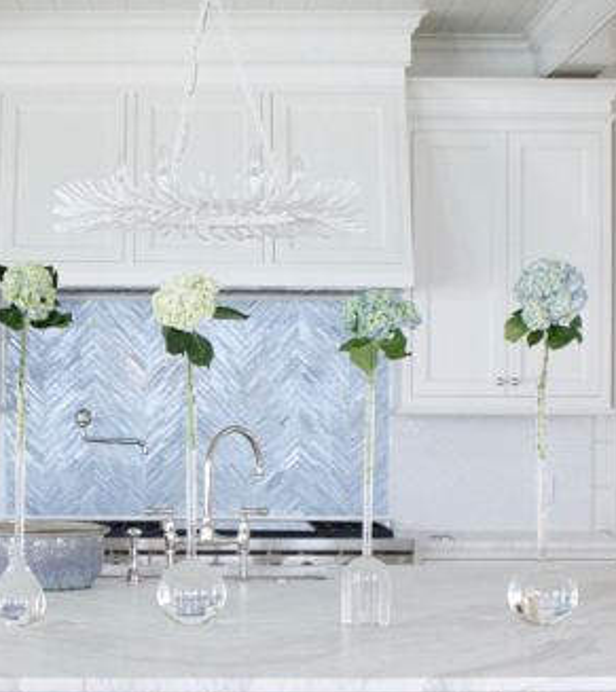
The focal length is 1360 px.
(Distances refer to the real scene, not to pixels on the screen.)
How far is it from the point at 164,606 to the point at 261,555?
1987mm

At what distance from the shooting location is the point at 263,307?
17.1ft

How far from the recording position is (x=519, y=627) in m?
2.73

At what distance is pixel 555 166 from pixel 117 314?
5.58 ft

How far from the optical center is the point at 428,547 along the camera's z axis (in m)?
4.71

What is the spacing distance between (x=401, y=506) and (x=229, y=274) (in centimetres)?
114

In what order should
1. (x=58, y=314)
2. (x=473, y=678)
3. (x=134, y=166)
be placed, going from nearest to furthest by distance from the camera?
(x=473, y=678)
(x=58, y=314)
(x=134, y=166)

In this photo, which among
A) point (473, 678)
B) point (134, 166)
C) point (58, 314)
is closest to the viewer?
point (473, 678)

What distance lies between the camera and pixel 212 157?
4.79m

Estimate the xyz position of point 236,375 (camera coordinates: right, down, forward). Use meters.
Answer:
(-0.28, 0.12, 5.21)

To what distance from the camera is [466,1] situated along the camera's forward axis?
4.81m

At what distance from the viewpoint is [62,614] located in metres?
2.81

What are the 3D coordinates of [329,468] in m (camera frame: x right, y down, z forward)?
(0.08, 0.47, 5.21)

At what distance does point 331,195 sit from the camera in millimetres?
3238

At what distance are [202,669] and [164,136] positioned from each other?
2.89 metres

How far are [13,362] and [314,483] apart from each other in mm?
1227

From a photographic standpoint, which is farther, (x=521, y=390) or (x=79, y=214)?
(x=521, y=390)

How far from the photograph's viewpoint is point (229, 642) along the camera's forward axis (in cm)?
251

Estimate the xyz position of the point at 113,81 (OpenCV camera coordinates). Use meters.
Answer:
(-0.68, -0.92, 4.82)

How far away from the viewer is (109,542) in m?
4.66

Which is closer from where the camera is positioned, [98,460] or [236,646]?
[236,646]

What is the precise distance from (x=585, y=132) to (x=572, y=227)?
34 cm
